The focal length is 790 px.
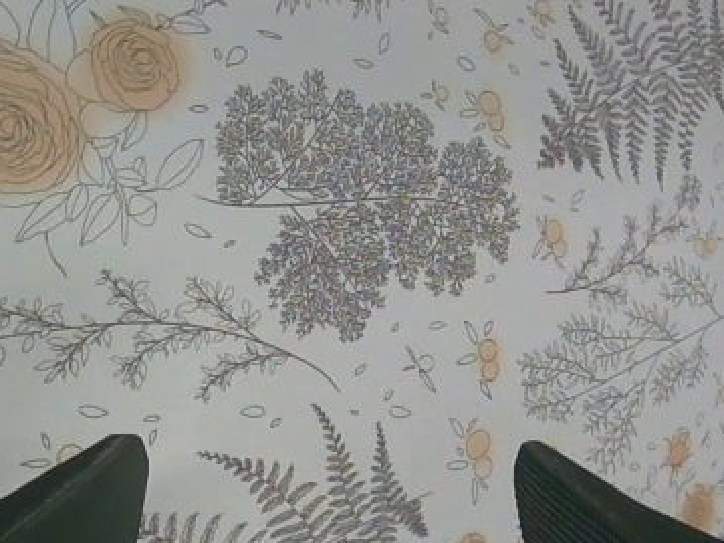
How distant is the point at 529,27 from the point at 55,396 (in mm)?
233

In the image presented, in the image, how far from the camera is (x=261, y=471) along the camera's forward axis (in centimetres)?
25.0

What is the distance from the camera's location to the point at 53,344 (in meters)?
0.216

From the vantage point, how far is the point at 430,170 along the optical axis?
298 mm

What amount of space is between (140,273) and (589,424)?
0.209 metres

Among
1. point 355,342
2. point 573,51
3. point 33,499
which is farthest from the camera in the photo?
point 573,51

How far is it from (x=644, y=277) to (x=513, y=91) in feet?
0.362

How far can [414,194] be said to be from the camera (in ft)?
0.961

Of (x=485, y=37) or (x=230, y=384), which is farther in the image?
(x=485, y=37)

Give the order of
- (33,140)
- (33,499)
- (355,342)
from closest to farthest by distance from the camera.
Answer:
1. (33,499)
2. (33,140)
3. (355,342)

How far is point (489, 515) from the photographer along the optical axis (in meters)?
0.307

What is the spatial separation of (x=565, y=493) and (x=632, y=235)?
27.0cm

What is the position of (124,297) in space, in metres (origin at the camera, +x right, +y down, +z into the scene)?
(-0.069, 0.008, 0.228)

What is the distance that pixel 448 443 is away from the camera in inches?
11.67

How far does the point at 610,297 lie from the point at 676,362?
0.192 ft

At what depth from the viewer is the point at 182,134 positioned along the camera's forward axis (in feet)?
0.795

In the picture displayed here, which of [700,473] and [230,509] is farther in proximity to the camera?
[700,473]

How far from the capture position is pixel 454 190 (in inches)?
11.98

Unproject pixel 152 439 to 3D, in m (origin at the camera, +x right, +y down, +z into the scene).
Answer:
(-0.063, 0.050, 0.230)

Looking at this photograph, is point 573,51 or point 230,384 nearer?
point 230,384

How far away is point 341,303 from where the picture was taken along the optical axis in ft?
0.893

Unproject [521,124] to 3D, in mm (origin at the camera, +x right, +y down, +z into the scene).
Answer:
(63, -58, 327)

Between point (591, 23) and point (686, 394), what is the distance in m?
0.178
